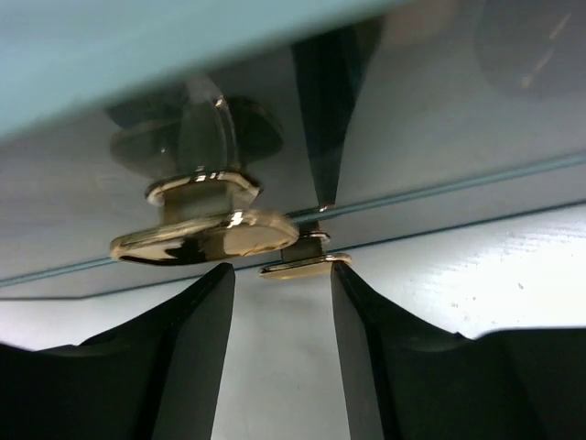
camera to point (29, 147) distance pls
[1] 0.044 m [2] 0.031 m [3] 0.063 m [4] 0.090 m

3

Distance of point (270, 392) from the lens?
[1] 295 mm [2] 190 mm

2

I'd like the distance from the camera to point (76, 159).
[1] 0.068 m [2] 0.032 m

1

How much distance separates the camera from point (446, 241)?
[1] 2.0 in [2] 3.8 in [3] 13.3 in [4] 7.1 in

4

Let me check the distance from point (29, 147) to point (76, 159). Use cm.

0.7 cm.

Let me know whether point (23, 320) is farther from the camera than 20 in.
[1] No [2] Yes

1

